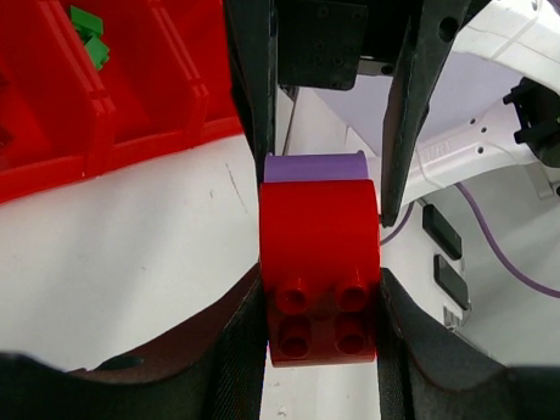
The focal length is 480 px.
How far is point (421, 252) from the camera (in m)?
1.01
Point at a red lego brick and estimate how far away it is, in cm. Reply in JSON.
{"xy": [318, 225], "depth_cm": 12.6}
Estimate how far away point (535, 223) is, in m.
1.28
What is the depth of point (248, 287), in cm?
12.3
